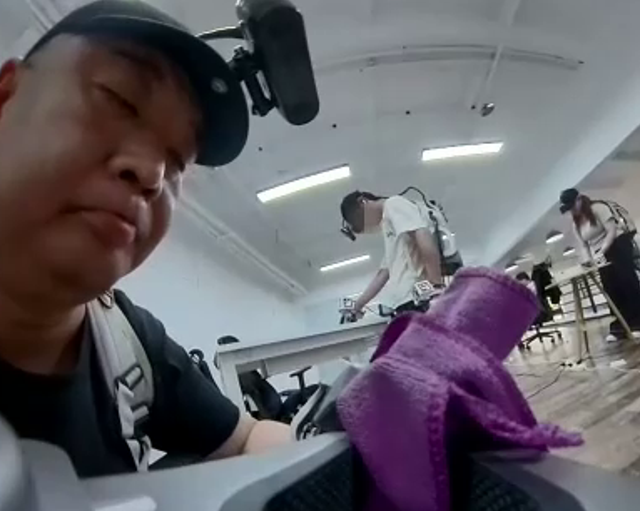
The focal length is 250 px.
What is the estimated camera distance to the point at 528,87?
2.59 meters

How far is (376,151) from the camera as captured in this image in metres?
4.08

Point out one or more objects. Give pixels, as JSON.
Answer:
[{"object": "cloth", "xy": [428, 424]}]

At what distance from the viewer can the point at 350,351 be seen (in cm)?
118.3

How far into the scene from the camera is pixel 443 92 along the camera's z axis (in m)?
3.08

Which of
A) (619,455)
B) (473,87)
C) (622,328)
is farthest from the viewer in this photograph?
(473,87)

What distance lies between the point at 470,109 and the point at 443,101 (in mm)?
530

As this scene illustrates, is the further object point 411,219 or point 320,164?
point 320,164

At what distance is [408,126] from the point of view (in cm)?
366.0

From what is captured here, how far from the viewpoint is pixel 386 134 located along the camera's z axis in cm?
379.6

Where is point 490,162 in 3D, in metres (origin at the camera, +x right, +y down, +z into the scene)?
(2.899, -1.847, 3.876)

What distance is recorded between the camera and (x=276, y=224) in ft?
17.25

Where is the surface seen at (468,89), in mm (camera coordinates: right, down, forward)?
(1864, -2495, 2988)

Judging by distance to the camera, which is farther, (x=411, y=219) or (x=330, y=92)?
(x=330, y=92)

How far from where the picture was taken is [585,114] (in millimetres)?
2225

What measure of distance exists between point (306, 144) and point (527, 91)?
3.29 meters

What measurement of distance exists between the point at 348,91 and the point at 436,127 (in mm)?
1577

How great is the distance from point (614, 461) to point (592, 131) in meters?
4.25
